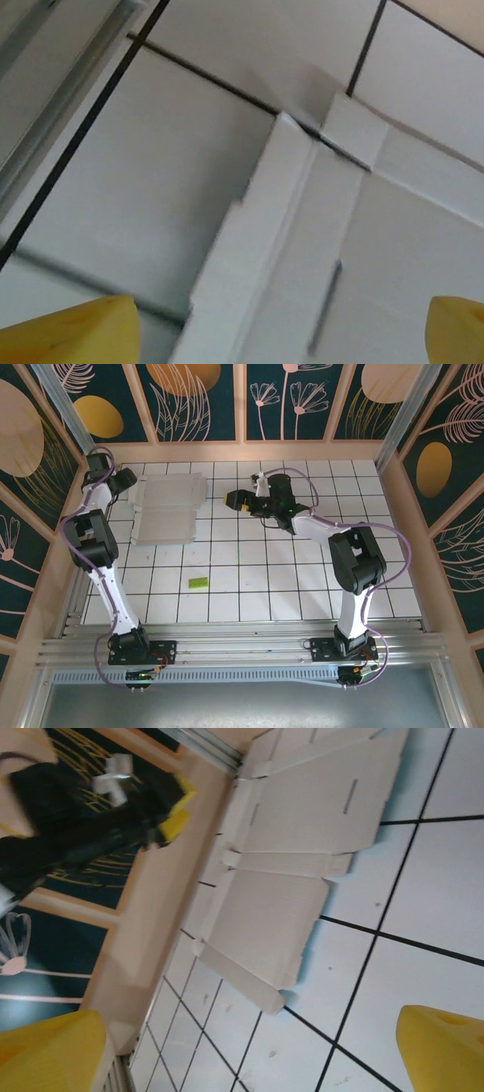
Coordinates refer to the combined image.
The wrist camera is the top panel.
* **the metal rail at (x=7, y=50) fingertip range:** 16.8 centimeters
